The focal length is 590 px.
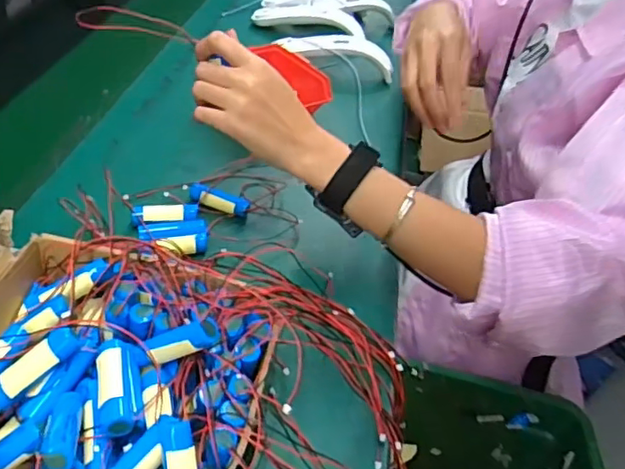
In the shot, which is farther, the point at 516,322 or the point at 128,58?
the point at 128,58

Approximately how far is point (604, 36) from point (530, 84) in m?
0.095

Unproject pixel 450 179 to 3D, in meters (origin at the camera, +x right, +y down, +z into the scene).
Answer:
(0.189, -0.079, 0.839)

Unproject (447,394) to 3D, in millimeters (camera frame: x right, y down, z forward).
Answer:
(165, 198, 766)

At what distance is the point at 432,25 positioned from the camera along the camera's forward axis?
60.8 centimetres

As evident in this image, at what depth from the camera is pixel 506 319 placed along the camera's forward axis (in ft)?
1.587

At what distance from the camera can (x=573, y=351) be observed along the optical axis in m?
0.521

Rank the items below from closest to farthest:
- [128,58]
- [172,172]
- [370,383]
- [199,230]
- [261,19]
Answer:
[370,383] → [199,230] → [172,172] → [128,58] → [261,19]

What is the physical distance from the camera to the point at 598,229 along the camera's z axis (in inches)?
18.87

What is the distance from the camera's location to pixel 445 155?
3.679 feet

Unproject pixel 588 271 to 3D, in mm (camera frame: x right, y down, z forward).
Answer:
(209, 27, 477)

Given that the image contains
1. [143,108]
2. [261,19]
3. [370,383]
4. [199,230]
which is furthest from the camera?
[261,19]

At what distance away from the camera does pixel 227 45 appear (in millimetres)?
495

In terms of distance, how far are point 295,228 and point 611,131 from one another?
298mm

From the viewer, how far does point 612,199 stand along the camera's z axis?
0.493 metres

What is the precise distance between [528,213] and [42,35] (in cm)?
210.7

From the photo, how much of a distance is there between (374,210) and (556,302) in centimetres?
15.8

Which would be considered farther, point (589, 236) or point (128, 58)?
point (128, 58)

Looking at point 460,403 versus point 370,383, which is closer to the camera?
point 370,383

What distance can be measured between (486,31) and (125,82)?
20.03 inches

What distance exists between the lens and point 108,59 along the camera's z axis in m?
0.861

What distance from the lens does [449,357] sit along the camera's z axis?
75.7 cm

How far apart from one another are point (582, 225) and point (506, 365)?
0.318 metres
